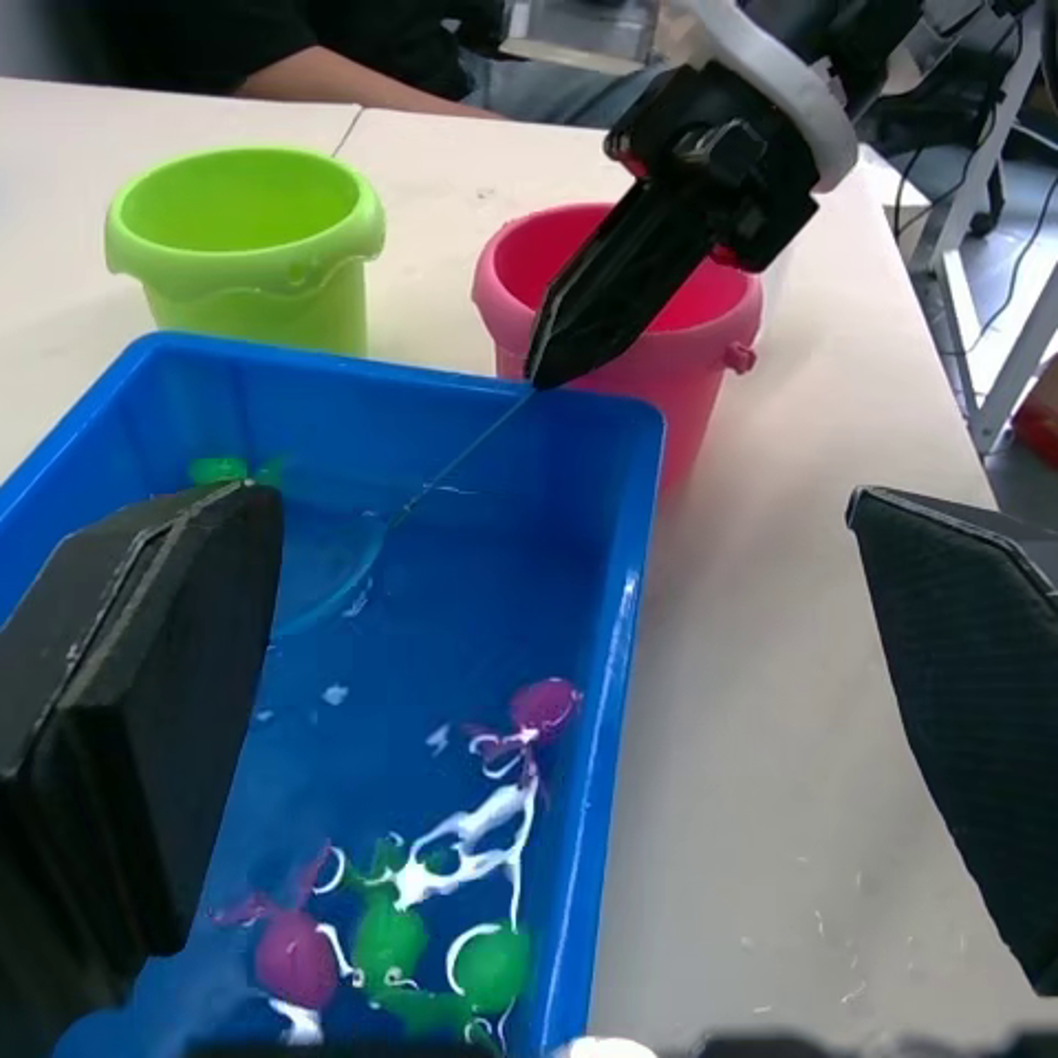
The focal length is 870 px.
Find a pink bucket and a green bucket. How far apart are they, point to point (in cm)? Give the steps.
Pink bucket: at (702, 331), depth ≈ 31.0 cm
Green bucket: at (217, 265), depth ≈ 35.4 cm
Gap across the image ≈ 19.3 cm
Depth gap = 35.4 - 31.0 = 4.4 cm
Total distance = sqrt(gap across the image^2 + depth gap^2) = sqrt(19.3^2 + 4.4^2) = 19.8 cm
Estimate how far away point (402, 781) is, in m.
0.27
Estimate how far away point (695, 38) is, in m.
0.24
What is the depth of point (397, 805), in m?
0.26
